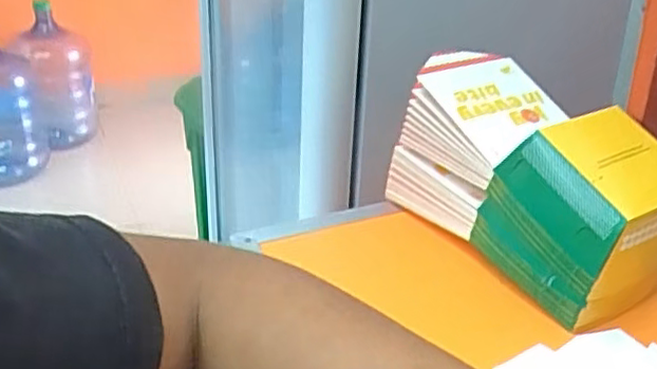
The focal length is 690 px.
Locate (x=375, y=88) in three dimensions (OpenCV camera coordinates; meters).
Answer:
(0.072, -0.146, 1.040)

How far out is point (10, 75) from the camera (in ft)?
6.60

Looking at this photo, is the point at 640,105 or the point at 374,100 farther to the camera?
the point at 374,100

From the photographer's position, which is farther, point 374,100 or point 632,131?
point 374,100

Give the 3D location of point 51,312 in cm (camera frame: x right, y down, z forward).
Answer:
(-10.8, 5.0, 28.4)

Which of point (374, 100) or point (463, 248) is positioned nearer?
point (463, 248)

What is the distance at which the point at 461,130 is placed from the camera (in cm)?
55.8

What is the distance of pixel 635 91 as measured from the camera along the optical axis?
0.65m

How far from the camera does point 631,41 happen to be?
2.152 feet

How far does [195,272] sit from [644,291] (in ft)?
1.14

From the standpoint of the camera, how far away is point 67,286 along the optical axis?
0.29m

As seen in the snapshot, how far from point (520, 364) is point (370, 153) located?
0.78 meters

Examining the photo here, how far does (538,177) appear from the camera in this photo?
468 millimetres

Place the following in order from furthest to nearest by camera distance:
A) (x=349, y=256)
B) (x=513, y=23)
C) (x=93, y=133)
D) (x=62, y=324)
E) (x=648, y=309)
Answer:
(x=93, y=133), (x=513, y=23), (x=349, y=256), (x=648, y=309), (x=62, y=324)

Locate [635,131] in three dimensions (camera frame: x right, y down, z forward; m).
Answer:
(0.222, -0.038, 0.481)

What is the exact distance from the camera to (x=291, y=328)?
323 mm

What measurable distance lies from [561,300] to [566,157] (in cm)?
9.9

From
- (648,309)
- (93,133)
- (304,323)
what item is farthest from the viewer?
(93,133)

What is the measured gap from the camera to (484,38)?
0.90m

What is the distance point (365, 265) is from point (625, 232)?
9.82 inches

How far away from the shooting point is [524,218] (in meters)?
0.49

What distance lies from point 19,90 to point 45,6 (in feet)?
0.87

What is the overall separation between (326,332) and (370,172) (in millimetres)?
962
